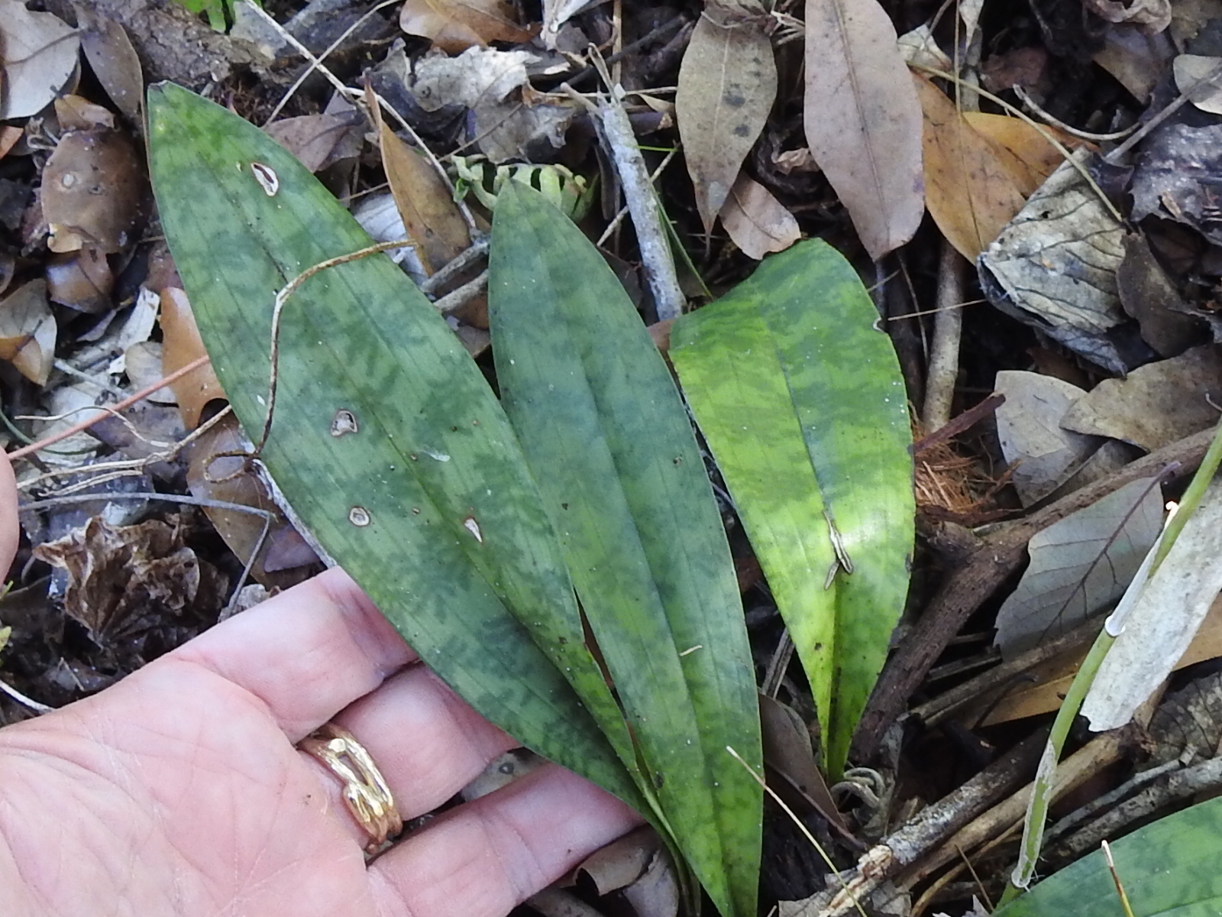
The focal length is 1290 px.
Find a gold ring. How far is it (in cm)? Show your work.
Pixel: (357, 782)
Edges: (321, 727), (391, 837)
Span in the image = sqrt((391 - 321)^2 + (837 - 727)^2) = 130 px
Real span ≈ 2.0 cm
Depth = focal length * real span / span in the image = 1290 * 2.0 / 130 = 19.8 cm
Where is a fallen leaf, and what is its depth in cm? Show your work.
Pixel: (724, 105)
Edges: (706, 230), (733, 24)
Span in the image = sqrt((733 - 706)^2 + (230 - 24)^2) = 208 px
Real span ≈ 3.6 cm
Depth = focal length * real span / span in the image = 1290 * 3.6 / 208 = 22.3 cm
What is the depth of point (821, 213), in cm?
22.3
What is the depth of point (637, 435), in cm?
19.1
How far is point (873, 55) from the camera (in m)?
0.214
